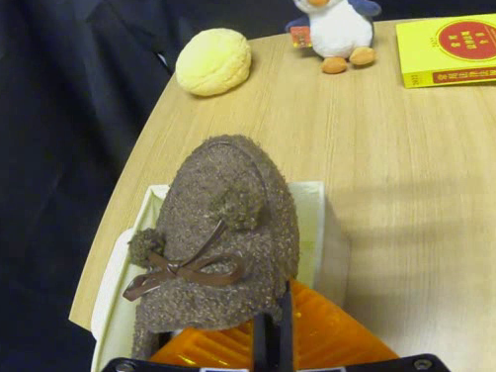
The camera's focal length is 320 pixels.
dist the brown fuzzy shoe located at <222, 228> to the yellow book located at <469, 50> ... 54.1 centimetres.
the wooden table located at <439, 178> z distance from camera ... 40.8 centimetres.
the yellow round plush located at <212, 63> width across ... 14.9 centimetres.
